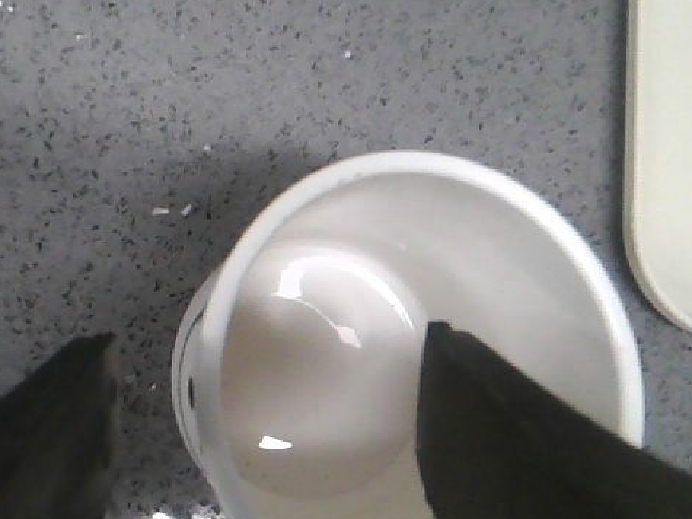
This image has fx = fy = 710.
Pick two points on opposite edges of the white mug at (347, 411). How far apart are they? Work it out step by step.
Real size ≈ 9.2 cm
Edge pixels: (226, 512), (571, 228)
Apparent size = √((571 − 226)² + (512 − 228)²) = 447 px
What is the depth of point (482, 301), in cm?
18.5
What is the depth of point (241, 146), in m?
0.227
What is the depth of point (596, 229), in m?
0.252
